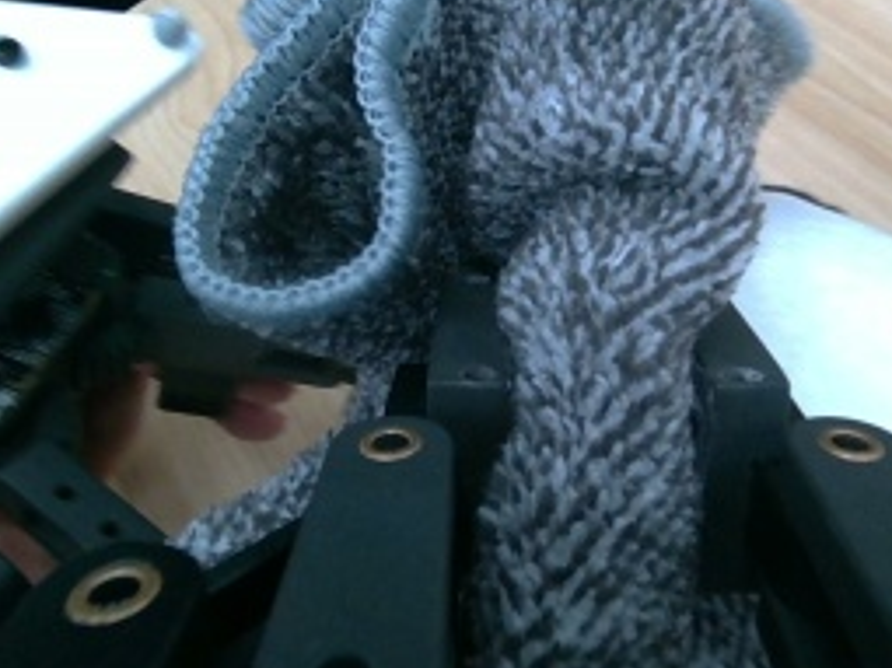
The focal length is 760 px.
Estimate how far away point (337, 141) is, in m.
0.093
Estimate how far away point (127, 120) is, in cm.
11.3
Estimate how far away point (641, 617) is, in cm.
6.8
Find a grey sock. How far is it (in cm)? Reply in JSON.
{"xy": [543, 138], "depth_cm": 7.9}
